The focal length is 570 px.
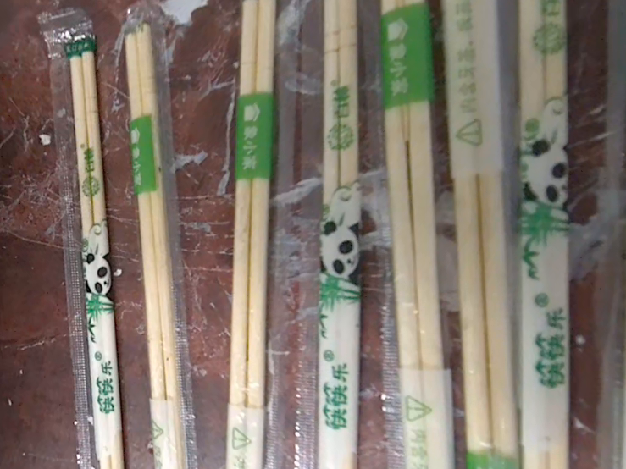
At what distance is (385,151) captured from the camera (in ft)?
0.64

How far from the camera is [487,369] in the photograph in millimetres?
184

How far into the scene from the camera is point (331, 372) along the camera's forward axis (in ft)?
0.62

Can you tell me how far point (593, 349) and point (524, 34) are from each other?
7.9cm

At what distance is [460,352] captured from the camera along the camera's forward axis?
189 millimetres

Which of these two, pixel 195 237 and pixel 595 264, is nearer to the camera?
pixel 595 264

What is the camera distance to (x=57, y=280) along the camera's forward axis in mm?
221

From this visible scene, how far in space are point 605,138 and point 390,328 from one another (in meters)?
0.07

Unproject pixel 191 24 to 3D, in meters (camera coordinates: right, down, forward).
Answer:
(-0.045, -0.072, 0.213)

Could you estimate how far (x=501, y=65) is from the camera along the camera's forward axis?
187mm

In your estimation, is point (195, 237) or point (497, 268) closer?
point (497, 268)

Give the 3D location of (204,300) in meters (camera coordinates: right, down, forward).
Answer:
(-0.039, 0.022, 0.207)

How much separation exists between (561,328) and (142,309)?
0.13 meters

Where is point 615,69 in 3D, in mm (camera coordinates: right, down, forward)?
(70, -38, 186)

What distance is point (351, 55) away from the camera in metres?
0.20

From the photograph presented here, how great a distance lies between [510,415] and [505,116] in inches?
2.97

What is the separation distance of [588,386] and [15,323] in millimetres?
198

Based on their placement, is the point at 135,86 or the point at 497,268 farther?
the point at 135,86

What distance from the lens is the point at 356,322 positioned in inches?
7.49

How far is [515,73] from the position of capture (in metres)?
0.19

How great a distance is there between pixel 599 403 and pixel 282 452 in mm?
85
